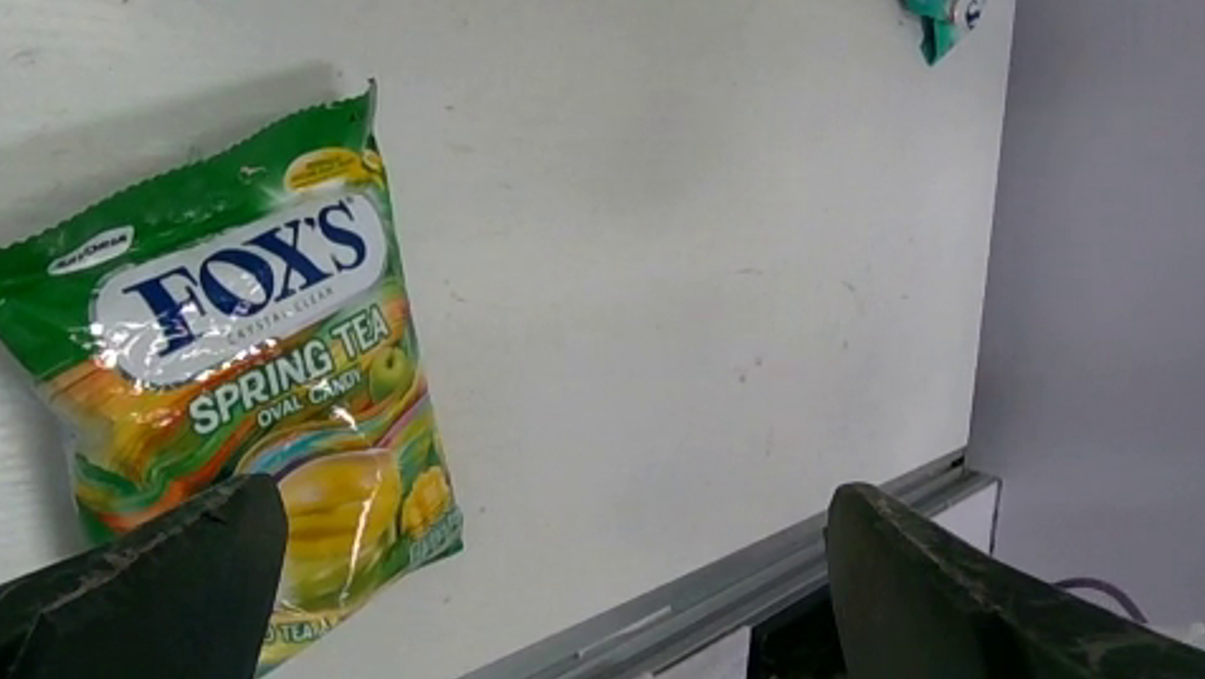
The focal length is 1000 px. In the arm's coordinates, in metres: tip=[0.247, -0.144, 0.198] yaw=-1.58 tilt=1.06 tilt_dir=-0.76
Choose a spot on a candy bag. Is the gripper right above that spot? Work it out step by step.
Candy bag: pixel (213, 328)
Going straight down, the gripper lands at: (103, 387)
Error right in the image ≈ 0.030 m
Error up in the image ≈ 0.011 m
Image right, in the arm's axes = (cos(yaw), sin(yaw)) = (cos(-1.58), sin(-1.58)) = (-0.009, -1.000)
Image up, in the arm's axes = (-sin(yaw), cos(yaw)) = (1.000, -0.009)
Move = error right × image right + error up × image up = 0.030 × (-0.009, -1.000) + 0.011 × (1.000, -0.009) = (0.011, -0.030) m
New position = tip + move = (0.247, -0.144) + (0.011, -0.030) = (0.258, -0.174) m
Distance to move = √(0.011² + (-0.030)²) = 0.032 m
Lined up (within 0.02 m)? 0.032 ≥ 0.02, so no
